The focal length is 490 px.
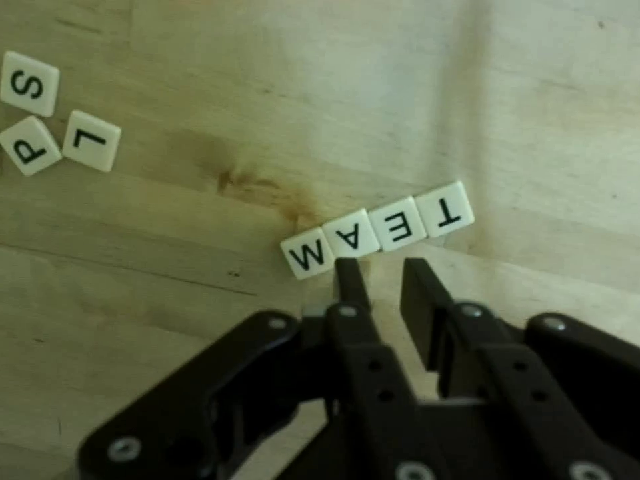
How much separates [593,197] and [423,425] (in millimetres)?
153

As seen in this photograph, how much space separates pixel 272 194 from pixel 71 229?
0.09m

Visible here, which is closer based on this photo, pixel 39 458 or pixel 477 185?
pixel 477 185

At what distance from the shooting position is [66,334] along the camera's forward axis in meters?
0.22

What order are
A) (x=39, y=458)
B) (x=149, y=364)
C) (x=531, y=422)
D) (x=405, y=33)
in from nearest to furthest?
(x=531, y=422)
(x=405, y=33)
(x=149, y=364)
(x=39, y=458)

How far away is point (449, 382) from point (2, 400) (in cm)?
22.6

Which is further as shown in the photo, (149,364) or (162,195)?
(149,364)

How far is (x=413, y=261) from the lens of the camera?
165 millimetres

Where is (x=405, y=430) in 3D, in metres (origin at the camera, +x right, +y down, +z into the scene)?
(0.013, 0.030, 0.078)

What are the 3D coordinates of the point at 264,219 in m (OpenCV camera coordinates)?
(-0.023, -0.008, 0.199)

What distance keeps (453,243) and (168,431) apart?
147 millimetres

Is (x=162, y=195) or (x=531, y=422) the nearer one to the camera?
(x=531, y=422)

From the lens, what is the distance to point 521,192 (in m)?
0.20

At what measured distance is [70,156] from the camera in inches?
7.19

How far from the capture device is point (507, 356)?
4.03 inches

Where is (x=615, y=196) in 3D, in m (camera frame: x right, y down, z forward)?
(0.113, -0.017, 0.195)

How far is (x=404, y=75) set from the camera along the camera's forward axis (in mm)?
177

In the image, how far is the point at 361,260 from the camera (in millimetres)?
206

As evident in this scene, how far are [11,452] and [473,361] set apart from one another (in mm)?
261

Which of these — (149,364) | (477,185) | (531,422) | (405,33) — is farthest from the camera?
(149,364)

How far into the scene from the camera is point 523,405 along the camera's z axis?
0.287 feet

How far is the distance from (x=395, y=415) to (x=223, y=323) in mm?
147

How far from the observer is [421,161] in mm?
189
